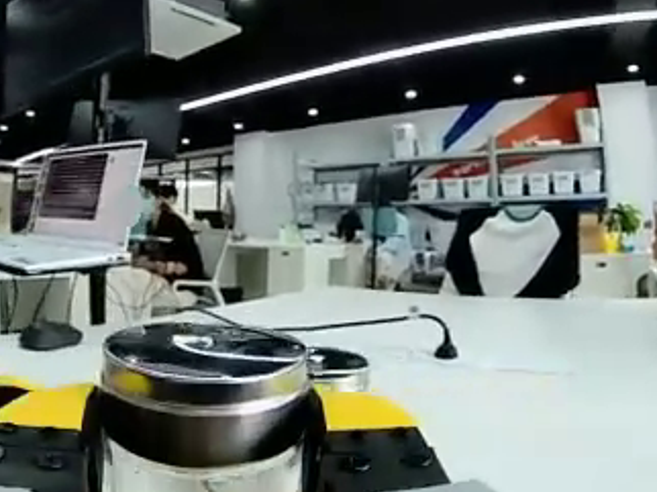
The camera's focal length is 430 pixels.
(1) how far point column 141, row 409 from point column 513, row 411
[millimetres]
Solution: 431 mm.
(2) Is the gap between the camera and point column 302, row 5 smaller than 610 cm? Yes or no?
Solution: Yes.
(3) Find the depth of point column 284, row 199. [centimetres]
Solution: 585.1 cm.
